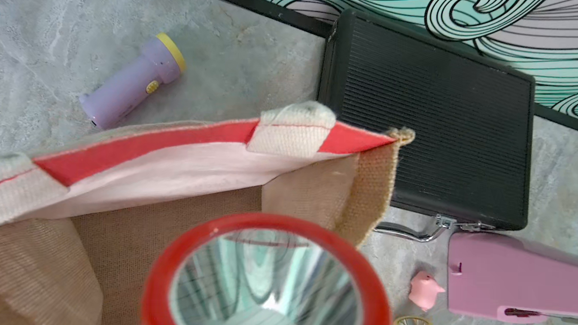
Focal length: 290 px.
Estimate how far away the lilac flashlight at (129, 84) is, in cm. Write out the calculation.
Real size ≈ 12.1 cm
Endpoints: (89, 117), (177, 47)
Size in pixels = √((177 - 89)² + (117 - 47)²) = 112 px
Distance = focal length × real size / size in pixels = 290 × 12.1 / 112 = 31.3 cm
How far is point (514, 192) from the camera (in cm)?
37.8
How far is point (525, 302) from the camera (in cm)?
33.0
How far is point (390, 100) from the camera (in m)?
0.359
